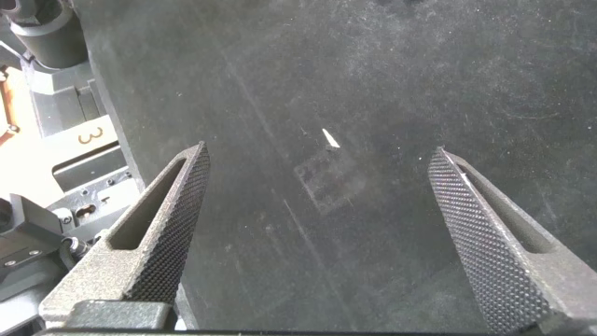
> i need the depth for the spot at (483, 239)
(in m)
0.095
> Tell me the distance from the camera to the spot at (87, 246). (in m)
0.348
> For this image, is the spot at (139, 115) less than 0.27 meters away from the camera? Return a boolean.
false
